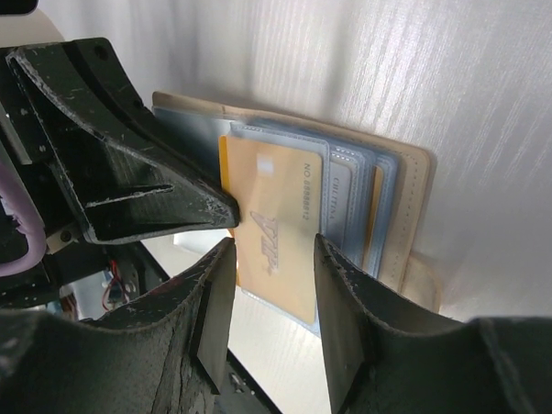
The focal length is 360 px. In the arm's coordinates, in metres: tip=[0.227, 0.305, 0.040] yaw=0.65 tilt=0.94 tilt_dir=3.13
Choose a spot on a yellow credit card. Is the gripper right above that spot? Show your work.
Yellow credit card: at (273, 180)
Where the gripper would land: (301, 234)
Gap right in the picture ≈ -0.014 m
Gap up in the picture ≈ 0.022 m
Picture right, in the arm's axes = (cos(yaw), sin(yaw)) = (cos(0.65), sin(0.65)) = (0.796, 0.605)
Picture up, in the arm's axes = (-sin(yaw), cos(yaw)) = (-0.605, 0.796)
Move = gap right × picture right + gap up × picture up = -0.014 × (0.796, 0.605) + 0.022 × (-0.605, 0.796) = (-0.024, 0.009) m
Target = tip + move = (0.227, 0.305) + (-0.024, 0.009) = (0.203, 0.314) m
Length of the move = √((-0.024)² + 0.009²) = 0.026 m
Lined up (within 0.02 m)? 0.026 ≥ 0.02, so no
